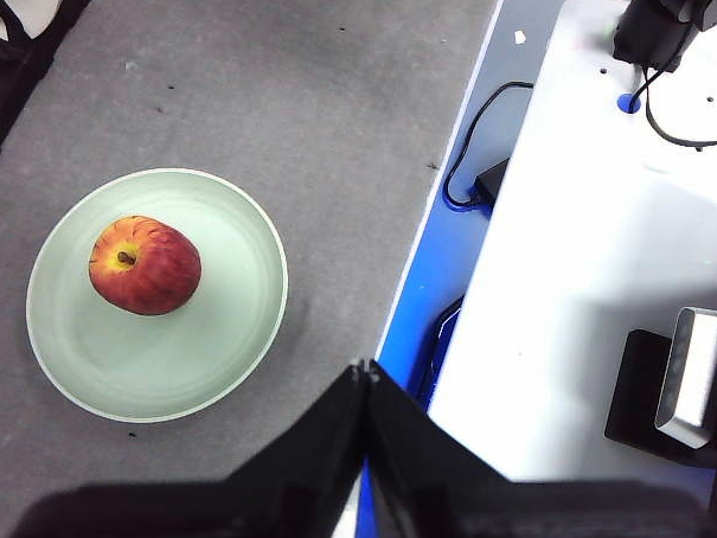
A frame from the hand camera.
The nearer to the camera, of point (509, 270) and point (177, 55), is point (509, 270).
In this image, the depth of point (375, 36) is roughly 0.50 meters.
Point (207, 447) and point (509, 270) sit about 0.27 meters from each other.
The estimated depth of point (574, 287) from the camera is 0.42 meters.
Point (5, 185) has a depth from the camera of 0.48 meters.
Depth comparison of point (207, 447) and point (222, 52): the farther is point (222, 52).
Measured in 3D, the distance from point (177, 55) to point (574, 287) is 0.41 meters.
